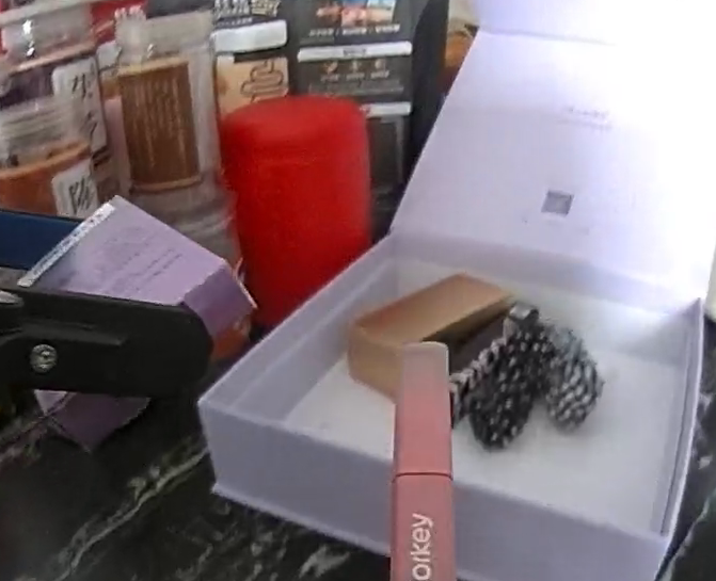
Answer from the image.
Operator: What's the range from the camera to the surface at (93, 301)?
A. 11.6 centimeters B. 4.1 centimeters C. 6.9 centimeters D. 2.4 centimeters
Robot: A.
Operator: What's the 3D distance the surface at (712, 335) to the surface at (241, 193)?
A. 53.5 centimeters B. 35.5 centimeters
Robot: B.
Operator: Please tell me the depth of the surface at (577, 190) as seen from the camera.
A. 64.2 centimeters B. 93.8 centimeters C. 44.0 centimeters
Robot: C.
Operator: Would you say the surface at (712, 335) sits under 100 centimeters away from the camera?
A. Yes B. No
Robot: A.
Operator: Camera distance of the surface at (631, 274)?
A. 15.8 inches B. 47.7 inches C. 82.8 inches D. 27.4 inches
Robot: A.
